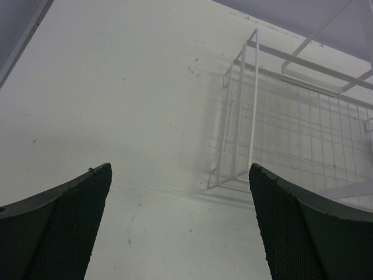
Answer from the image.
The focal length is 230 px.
Determine the left-right offset of the rack at (303, 135) from the fingertips. I need it in cm. Round it. -> right: 26 cm
How far forward until the jaws are level with the rack at (303, 135)? I need it in cm. Round it. -> roughly 26 cm
